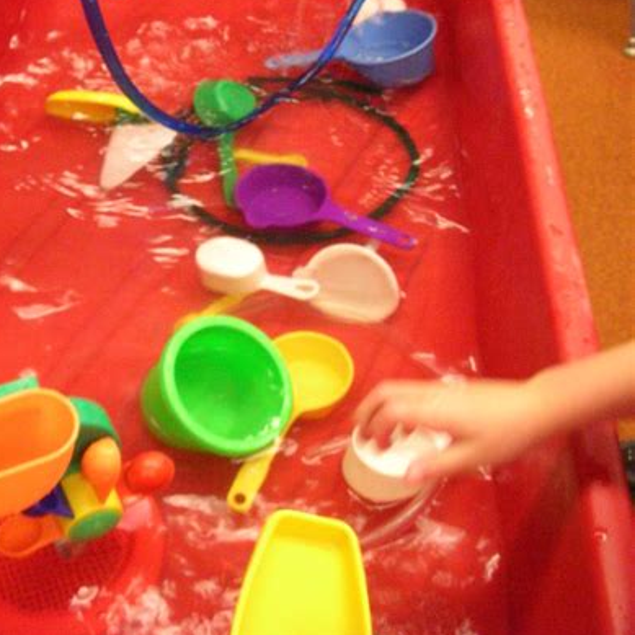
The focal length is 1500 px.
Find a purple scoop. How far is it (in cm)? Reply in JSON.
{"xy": [302, 203], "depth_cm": 129.0}
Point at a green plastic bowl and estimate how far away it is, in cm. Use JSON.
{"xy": [217, 389], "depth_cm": 112.0}
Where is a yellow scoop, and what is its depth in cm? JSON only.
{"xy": [309, 399], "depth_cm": 112.0}
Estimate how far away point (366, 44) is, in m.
1.482
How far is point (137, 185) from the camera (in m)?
1.313
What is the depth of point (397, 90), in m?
1.446
